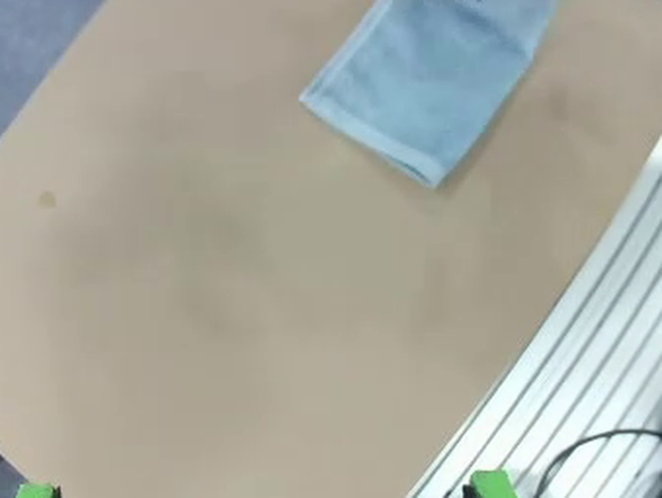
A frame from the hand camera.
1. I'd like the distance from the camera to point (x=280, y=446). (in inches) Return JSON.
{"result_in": 26.9}
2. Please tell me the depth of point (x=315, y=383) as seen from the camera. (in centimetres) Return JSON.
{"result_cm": 69.0}
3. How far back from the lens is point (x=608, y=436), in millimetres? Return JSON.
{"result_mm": 788}
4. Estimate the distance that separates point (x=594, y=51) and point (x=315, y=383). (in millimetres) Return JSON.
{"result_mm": 462}
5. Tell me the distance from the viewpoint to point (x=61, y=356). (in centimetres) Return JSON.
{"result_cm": 71.6}
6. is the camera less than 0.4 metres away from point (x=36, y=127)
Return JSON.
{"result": false}
